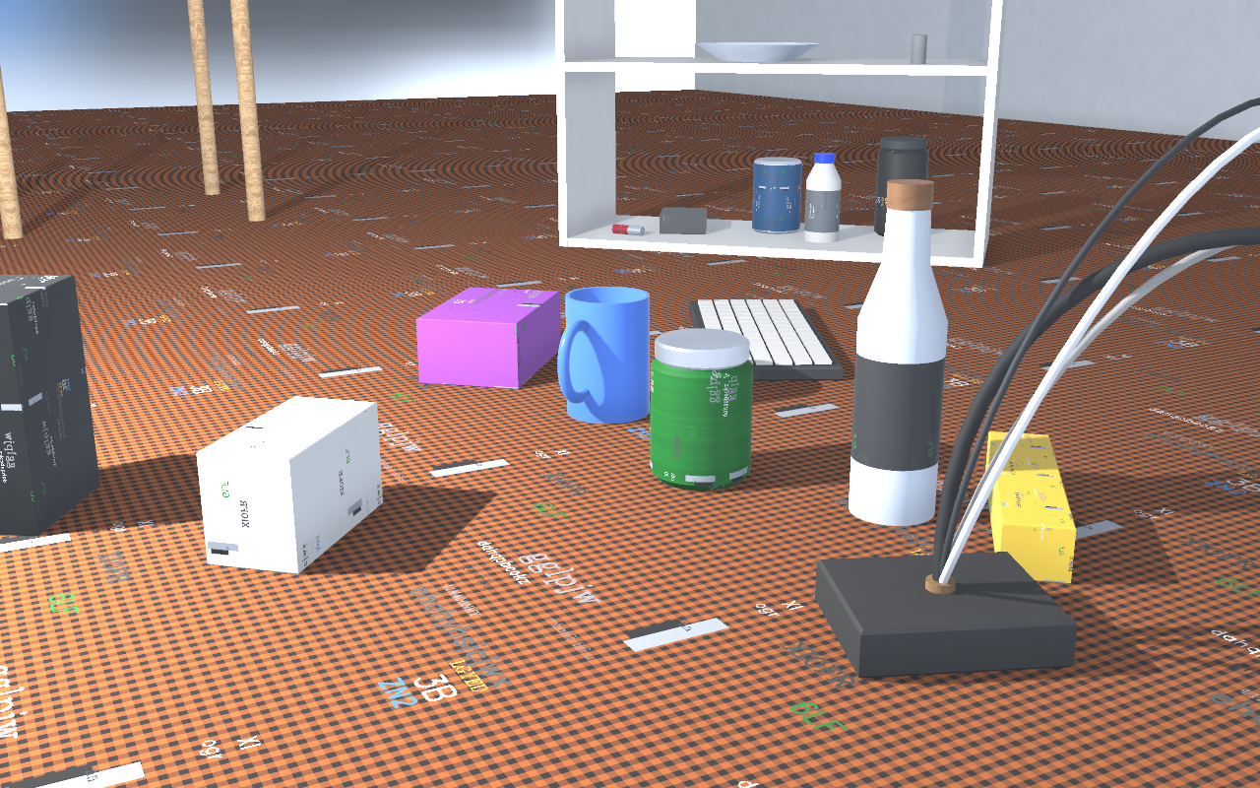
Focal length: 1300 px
### With the mug seen at (605, 355) as zero, what's the depth of point (248, 368) (centimetres)?
~19.1cm

### So how far away from us is point (758, 295) in this picture (centimetres)?
~161.3cm

### What's the 3D distance the box seen at (488, 337) to the mug seen at (605, 355) (centimetres)?
~15.8cm

### Which one is closer to the lens, the box seen at (488, 337) or the jar seen at (701, 409), in this image?
the jar

